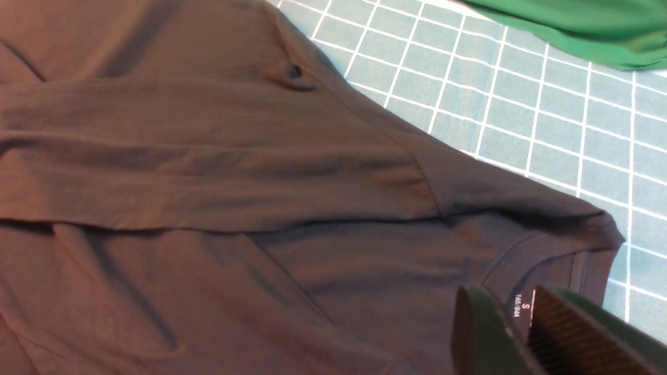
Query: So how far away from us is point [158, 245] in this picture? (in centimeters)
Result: 37.5
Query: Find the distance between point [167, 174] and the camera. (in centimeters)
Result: 40.2
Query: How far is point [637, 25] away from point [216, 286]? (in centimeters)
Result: 50.8
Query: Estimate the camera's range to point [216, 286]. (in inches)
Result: 14.3
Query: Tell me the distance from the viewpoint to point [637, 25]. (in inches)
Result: 20.1
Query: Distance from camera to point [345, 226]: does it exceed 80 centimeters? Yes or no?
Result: no
